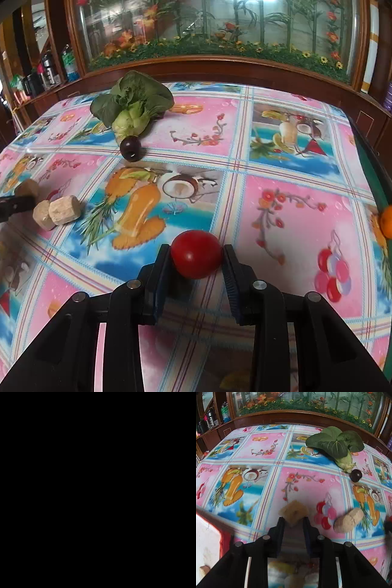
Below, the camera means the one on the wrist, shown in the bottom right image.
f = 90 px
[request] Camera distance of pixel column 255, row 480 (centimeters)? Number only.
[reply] 16.3
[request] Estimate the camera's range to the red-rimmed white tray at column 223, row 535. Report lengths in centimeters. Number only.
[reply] 8.1
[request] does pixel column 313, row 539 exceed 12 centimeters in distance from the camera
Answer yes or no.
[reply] No
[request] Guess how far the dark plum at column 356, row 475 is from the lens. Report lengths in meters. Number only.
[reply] 0.160
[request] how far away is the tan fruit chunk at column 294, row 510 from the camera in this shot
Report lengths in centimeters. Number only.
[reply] 11.8
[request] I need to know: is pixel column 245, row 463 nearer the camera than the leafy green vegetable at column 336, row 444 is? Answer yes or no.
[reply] No
